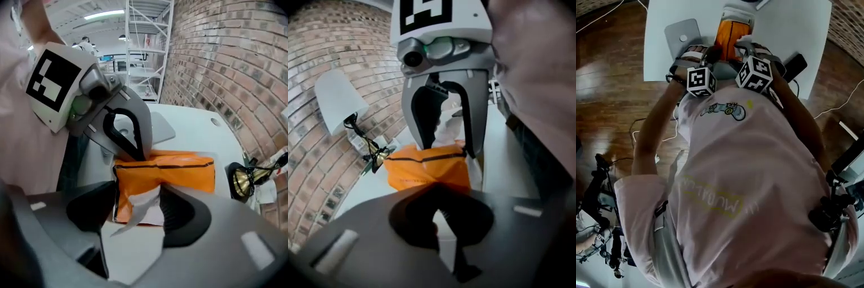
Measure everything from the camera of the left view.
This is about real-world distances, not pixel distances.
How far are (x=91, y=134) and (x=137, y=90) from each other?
1854 millimetres

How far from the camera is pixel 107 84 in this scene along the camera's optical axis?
9.9 centimetres

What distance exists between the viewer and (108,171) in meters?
0.182

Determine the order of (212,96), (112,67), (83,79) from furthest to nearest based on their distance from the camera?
(112,67) → (212,96) → (83,79)

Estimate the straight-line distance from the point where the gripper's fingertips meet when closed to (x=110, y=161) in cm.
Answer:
11.0

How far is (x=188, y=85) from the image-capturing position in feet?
2.054

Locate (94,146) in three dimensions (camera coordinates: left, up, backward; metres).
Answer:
(0.135, -0.006, -0.212)

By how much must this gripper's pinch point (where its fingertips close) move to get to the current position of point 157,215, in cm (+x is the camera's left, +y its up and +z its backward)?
(-4.1, -9.3, -3.6)

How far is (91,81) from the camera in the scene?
8.6cm

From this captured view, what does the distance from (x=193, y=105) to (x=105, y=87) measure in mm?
723

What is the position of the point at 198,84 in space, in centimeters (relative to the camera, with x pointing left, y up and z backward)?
(-41.9, 44.3, -50.3)

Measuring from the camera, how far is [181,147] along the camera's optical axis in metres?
0.235

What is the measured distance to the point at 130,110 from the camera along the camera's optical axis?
12.1cm

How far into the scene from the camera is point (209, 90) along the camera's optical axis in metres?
0.416

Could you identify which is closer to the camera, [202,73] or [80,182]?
[80,182]

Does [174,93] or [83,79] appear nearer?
[83,79]

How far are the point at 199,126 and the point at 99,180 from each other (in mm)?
370

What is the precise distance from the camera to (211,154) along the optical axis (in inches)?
9.03

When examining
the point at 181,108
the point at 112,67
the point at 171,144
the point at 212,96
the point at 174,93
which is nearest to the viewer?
the point at 171,144

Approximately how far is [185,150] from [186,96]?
0.695 m

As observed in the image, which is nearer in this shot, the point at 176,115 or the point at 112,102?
the point at 112,102

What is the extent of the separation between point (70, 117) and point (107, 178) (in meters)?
0.141

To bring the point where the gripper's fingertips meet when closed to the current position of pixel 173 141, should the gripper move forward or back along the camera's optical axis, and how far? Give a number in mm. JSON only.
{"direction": "forward", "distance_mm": 138}

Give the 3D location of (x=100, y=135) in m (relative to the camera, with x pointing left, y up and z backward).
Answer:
(0.071, 0.014, -0.126)

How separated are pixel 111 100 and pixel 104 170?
5.97 inches

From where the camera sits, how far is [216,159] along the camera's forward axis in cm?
22.1

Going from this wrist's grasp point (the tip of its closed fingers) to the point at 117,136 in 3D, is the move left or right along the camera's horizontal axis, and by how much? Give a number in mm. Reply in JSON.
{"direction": "left", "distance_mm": 33}
